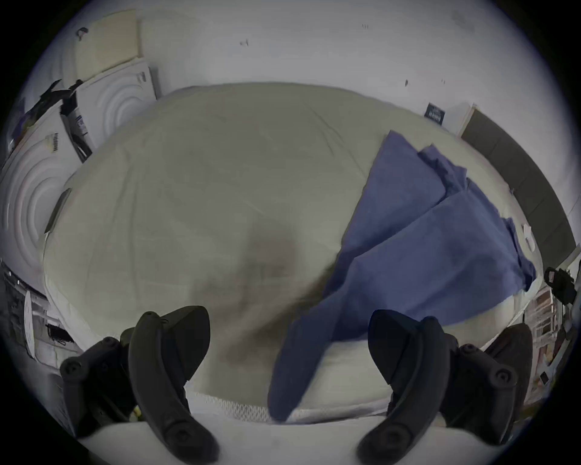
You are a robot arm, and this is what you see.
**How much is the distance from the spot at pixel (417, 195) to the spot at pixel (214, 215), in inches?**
11.5

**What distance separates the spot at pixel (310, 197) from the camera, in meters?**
0.197

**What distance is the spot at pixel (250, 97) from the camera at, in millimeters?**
443

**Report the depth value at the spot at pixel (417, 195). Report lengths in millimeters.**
222

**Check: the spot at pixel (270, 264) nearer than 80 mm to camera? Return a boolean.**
false

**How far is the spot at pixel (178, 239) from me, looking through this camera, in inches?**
6.2

